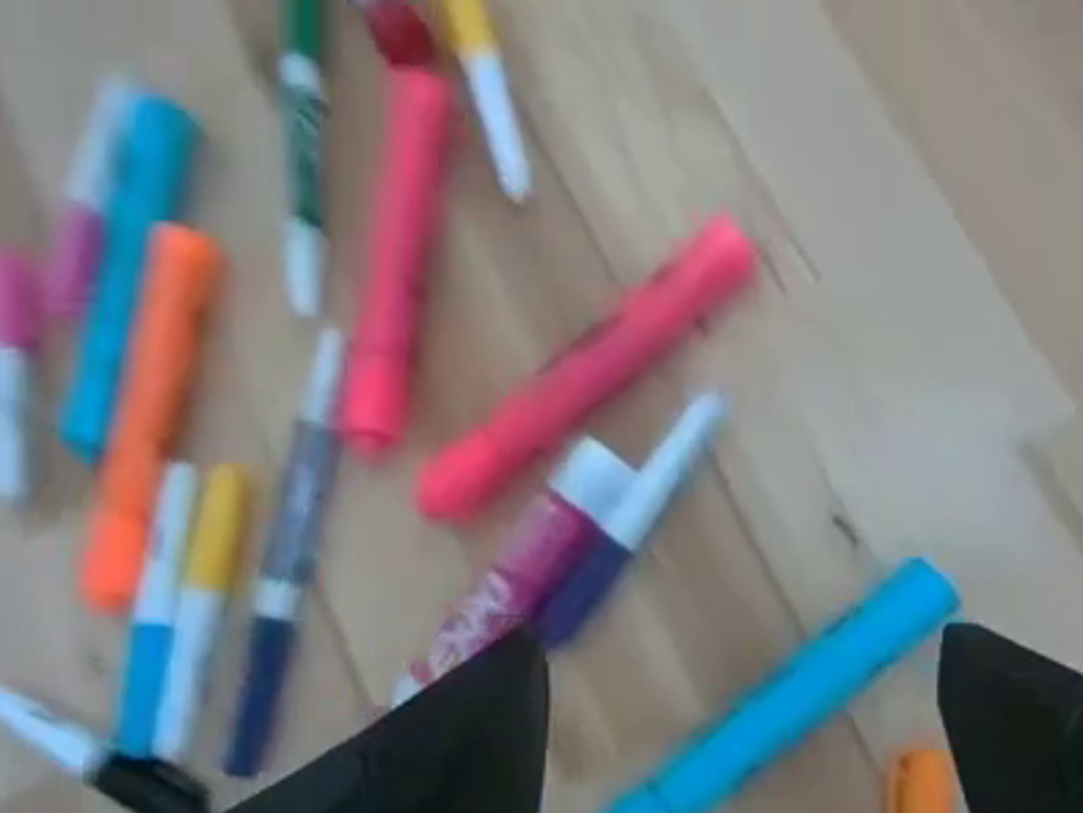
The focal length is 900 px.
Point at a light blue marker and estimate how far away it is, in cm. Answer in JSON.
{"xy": [905, 610], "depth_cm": 23.0}
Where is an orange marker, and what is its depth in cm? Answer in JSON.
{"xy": [180, 249], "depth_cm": 28.0}
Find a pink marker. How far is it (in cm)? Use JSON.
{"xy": [78, 249], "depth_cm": 29.3}
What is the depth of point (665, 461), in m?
0.253
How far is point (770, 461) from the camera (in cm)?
25.5
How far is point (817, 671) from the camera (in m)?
0.231
